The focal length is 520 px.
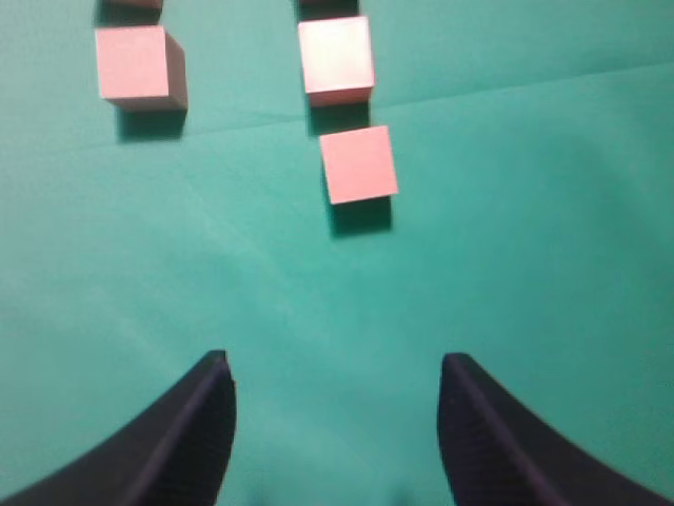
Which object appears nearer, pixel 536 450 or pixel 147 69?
pixel 536 450

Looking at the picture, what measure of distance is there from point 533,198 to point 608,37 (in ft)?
0.274

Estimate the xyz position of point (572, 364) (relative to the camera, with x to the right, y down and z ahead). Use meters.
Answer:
(0.113, 0.063, 0.252)

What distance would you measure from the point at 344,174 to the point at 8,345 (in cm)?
18.1

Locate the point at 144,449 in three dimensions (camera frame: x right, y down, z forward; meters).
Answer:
(-0.029, 0.032, 0.077)

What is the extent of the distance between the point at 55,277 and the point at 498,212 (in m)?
0.214

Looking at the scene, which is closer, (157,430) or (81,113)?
(157,430)

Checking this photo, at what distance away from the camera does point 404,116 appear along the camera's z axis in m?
0.247

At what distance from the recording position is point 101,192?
246 mm

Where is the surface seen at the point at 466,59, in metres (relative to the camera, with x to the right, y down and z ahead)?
(0.060, -0.083, 0.246)

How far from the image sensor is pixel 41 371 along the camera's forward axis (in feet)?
0.817

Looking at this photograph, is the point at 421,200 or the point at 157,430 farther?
the point at 421,200

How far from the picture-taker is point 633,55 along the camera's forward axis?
0.247m

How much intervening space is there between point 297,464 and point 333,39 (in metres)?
0.197

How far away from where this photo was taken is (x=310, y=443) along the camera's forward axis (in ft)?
0.829

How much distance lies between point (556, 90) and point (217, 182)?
16.7 cm

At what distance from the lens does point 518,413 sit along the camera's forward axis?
89 mm

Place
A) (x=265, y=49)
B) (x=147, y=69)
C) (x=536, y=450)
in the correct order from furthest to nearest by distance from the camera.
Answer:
1. (x=265, y=49)
2. (x=147, y=69)
3. (x=536, y=450)

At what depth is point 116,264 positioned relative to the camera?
24.8 centimetres

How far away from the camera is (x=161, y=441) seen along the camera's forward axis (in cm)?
7.9

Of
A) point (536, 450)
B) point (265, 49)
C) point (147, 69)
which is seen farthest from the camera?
point (265, 49)

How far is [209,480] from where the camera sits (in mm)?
99

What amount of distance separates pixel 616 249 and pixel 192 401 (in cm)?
22.6
